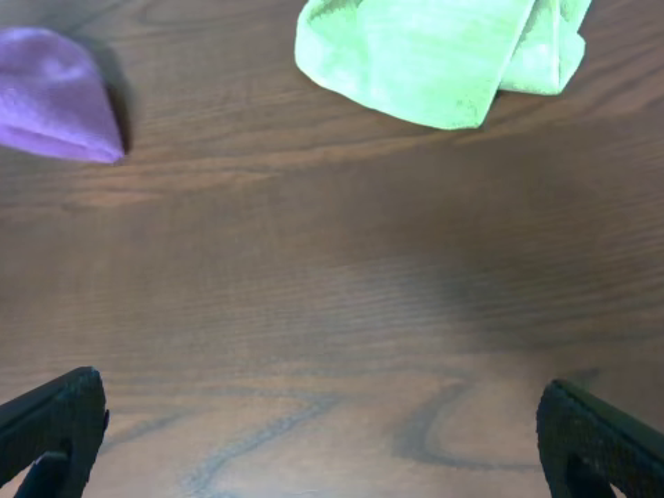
Which direction, left or right, aligns the end effector with the green cloth located at column 421, row 57?
=> right
Which direction, left or right, aligns the end effector with the purple cloth located at column 6, row 89?
=> left
How much up or down, in end-effector terms, separates the jaws' aim from the green cloth located at column 421, row 57? (Unit: centimeters) A rough figure will do. Positive means up.
=> 6
how far in front of the tool tip is the purple cloth located at column 6, row 89, along the approach
(Unit: centimeters) A rough figure will do.
=> 29
If the gripper moves 10 cm in the direction it points, is it still short of the green cloth located at column 421, row 57, or not? True or false?
=> True.
